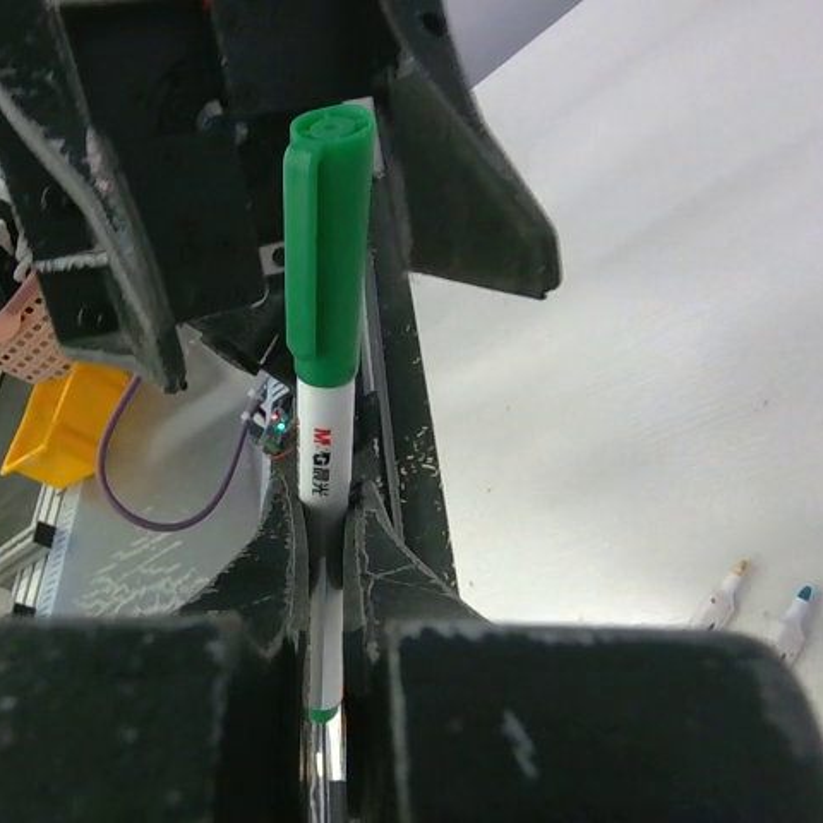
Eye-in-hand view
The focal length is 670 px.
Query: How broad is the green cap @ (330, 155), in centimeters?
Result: 1.1 centimeters
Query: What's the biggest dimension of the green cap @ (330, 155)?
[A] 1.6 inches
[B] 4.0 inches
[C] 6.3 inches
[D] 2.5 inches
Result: [A]
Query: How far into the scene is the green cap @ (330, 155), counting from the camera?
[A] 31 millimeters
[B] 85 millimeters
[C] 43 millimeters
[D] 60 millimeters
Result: [B]
